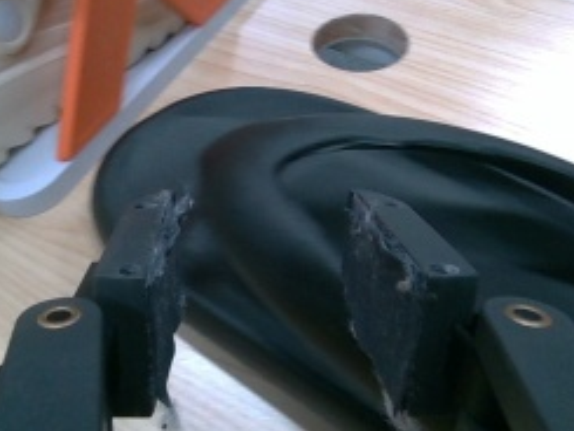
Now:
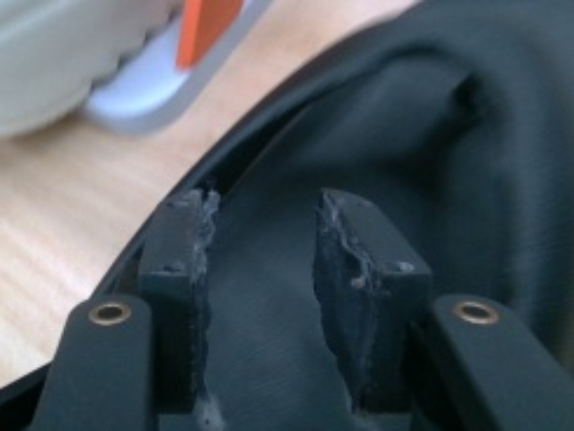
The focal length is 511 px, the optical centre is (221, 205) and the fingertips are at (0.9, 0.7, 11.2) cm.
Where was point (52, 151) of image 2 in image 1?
out of view
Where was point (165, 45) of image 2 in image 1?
[49, 139]
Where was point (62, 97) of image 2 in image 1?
out of view
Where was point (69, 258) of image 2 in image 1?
out of view
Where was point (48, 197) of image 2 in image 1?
out of view
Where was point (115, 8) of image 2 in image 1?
[1, 109]
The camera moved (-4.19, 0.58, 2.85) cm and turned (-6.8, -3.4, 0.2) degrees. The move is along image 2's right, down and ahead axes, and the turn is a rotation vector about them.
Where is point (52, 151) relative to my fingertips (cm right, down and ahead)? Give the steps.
Match in image 1: out of view, so can't triangulate
Depth by eye ≈ 20.5 cm
Right of the camera = (x - centre x) · depth / focal length = (52 - 221) · 20.5 / 511 = -6.8 cm
Down from the camera = (y - centre y) · depth / focal length = (151 - 205) · 20.5 / 511 = -2.2 cm
Offset = (right, down, depth) - fingertips = (-6.8, -2.2, 20.5) - (0.9, 0.7, 11.2) = (-7.7, -2.9, 9.3) cm
Is that point where the fingertips would close? no
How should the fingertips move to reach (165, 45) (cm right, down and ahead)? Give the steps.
Match in image 1: (49, 139)
Lens distortion: small
With the camera's turn undone = (49, 139) rotated by (6.8, 3.4, -0.2) degrees = (78, 78)
Disparity in x = 78 - 165 = -87 px
Pixels from centre = 78 - 221 = -143 px
Depth = (focal length · move right - pixels from centre · move ahead) / disparity = (511 · (-4.19) - (-143) · 2.85) / (-87) = (-2141.09 - (-407.55)) / (-87) = -1733.54 / (-87) = 19.9 cm
Right of the camera = (x - centre x) · depth / focal length = (165 - 221) · 19.9 / 511 = -2.2 cm
Down from the camera = (y - centre y) · depth / focal length = (45 - 205) · 19.9 / 511 = -6.2 cm
Offset = (right, down, depth) - fingertips = (-2.2, -6.2, 19.9) - (0.9, 0.7, 11.2) = (-3.1, -6.9, 8.7) cm
Is that point where the fingertips would close? no
